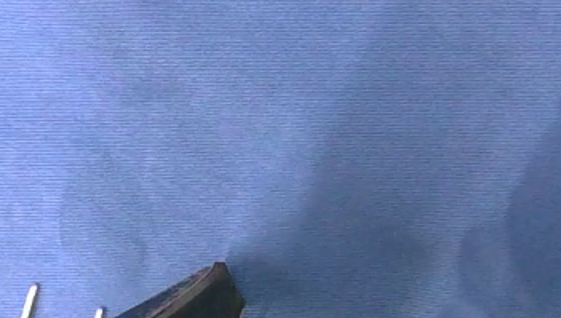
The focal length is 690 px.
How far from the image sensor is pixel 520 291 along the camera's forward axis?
145mm

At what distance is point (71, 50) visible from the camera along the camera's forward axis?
15.3 centimetres

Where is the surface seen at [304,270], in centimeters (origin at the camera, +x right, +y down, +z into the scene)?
(0.6, 2.4, 15.2)

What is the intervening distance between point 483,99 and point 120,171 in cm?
7.8

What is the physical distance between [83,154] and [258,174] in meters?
0.04

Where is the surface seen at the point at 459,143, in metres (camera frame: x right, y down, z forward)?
(0.038, -0.003, 0.142)

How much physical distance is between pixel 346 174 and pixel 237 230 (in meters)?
0.03

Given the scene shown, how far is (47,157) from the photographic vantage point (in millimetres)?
158

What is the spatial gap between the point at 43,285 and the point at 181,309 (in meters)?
0.05

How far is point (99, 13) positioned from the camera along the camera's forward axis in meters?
0.15

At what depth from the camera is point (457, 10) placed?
5.45 inches

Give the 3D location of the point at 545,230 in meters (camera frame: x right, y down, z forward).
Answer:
(0.057, 0.015, 0.142)

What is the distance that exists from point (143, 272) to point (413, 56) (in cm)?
7.4

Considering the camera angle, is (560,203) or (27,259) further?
(27,259)

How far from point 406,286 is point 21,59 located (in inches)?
3.62

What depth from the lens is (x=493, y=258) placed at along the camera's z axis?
145 mm

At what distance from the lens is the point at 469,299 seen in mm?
147

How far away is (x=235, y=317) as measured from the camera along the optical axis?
0.15 metres

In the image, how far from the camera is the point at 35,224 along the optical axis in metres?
0.16

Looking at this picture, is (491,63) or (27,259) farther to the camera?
(27,259)
